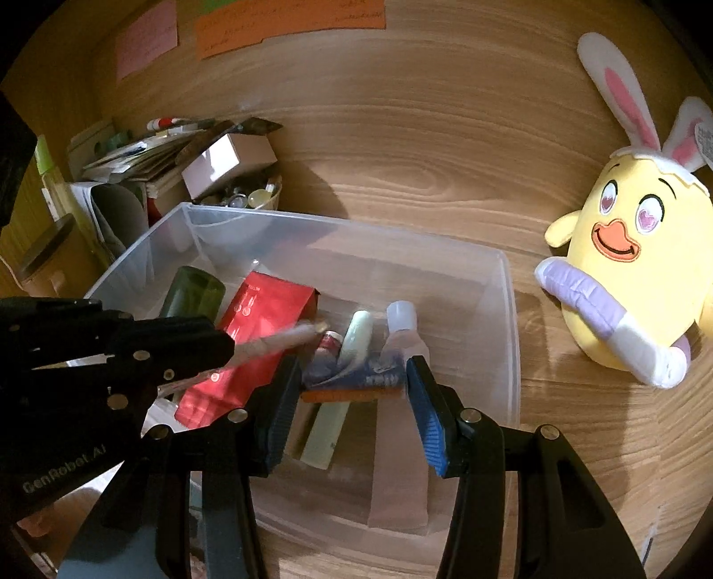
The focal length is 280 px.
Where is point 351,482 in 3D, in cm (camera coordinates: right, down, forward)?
(0.0, 10.0, 12.2)

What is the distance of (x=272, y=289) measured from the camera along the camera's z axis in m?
0.18

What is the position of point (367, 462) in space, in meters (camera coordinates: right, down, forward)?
(0.009, 0.091, 0.129)

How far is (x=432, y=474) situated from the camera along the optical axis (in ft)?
0.40

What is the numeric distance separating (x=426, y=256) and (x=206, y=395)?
0.15m

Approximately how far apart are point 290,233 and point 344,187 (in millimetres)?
111

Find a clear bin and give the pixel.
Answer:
[513, 312]

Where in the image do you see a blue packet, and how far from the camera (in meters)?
(357, 377), 0.121 meters

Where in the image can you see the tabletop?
(401, 156)

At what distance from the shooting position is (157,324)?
0.09m

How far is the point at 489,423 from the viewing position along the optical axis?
6.7cm

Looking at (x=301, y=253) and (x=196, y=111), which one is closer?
(x=301, y=253)

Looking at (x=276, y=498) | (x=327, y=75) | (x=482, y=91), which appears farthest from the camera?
(x=327, y=75)

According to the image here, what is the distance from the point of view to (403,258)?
16.6 cm

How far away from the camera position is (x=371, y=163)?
235 millimetres

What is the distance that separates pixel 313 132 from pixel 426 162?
0.358 ft

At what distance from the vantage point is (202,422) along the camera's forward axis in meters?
0.12

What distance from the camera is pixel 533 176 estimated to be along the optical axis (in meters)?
0.19

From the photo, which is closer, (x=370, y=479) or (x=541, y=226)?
(x=370, y=479)

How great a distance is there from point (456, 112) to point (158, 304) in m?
0.29
